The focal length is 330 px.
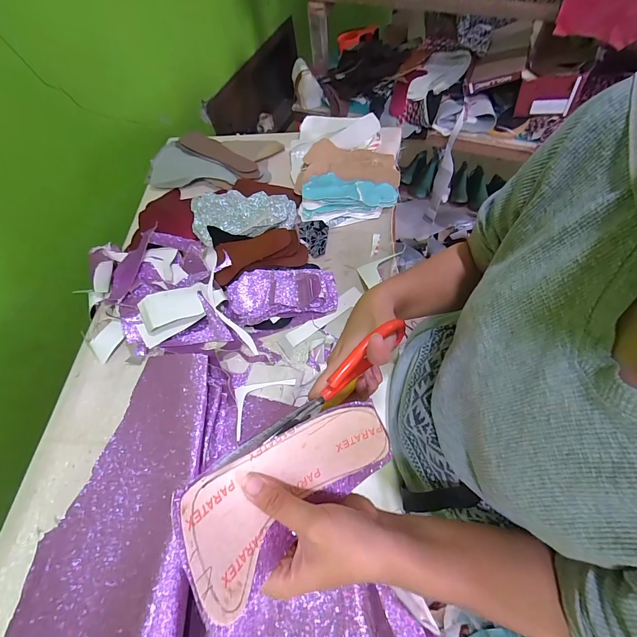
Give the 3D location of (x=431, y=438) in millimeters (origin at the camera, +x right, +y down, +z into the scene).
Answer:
(129, 138, 382)

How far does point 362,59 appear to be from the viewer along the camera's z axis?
3.447 ft

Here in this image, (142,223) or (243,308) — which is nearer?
(243,308)

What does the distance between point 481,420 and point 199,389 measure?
431 millimetres

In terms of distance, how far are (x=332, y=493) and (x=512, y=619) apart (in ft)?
0.548

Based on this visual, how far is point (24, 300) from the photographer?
104.8 cm

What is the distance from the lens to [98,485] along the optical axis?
49.7 centimetres

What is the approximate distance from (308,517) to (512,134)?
45.68 inches

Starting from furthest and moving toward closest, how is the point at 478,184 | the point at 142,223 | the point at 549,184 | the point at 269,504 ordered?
the point at 478,184 → the point at 142,223 → the point at 549,184 → the point at 269,504

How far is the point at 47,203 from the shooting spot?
3.420 feet

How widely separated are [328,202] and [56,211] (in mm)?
955

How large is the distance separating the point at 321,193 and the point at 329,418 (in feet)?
1.882

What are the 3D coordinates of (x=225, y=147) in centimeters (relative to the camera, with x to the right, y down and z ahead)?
(-23.7, -43.8, 85.3)

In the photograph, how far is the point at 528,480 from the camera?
0.736 ft

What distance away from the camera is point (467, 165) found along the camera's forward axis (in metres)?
1.368

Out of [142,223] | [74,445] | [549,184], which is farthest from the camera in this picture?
[142,223]

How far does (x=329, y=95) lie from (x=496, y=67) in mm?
505

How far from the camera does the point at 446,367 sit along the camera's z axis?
1.061 feet

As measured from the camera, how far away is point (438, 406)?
0.339 m

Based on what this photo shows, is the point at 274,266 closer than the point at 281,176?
Yes

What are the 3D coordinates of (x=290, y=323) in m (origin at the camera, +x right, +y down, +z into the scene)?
(-0.052, 0.009, 0.625)

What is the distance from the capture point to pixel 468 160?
1.354 m

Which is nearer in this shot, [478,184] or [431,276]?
[431,276]
